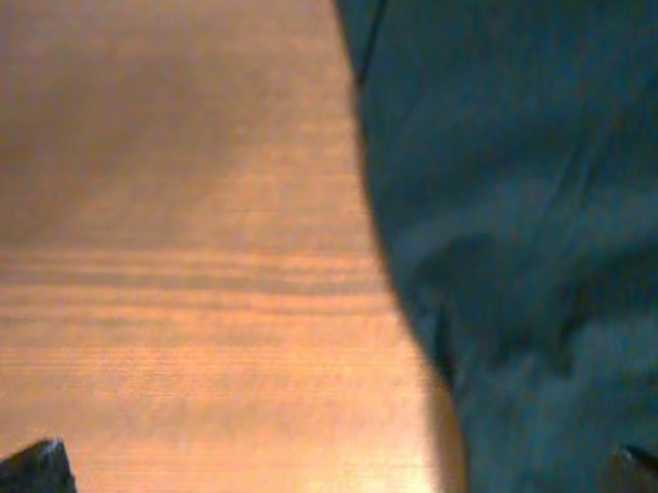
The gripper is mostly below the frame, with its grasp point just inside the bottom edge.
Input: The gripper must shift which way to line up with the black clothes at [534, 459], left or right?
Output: right
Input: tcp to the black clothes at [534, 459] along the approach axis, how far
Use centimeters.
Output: 12.5
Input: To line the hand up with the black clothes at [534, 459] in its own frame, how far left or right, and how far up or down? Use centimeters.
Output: 9.0 to the right, 11.5 down
